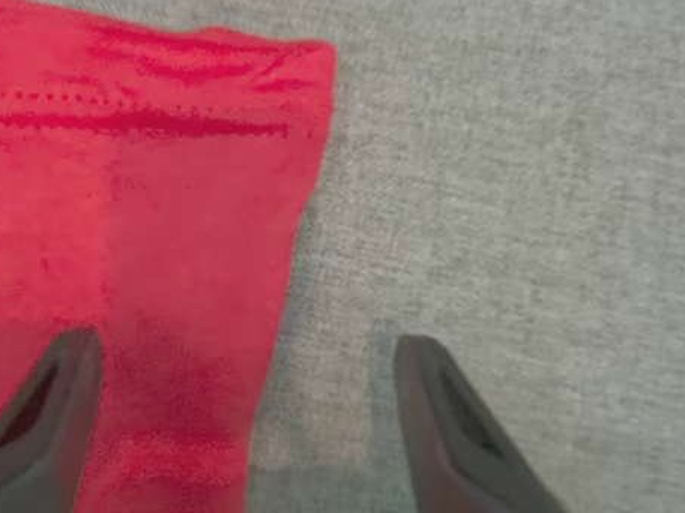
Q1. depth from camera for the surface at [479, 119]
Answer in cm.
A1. 14.2

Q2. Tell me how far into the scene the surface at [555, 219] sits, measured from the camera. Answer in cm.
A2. 14.3

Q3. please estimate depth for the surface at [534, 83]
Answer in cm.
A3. 14.4

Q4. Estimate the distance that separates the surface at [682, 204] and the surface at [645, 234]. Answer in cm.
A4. 1.0

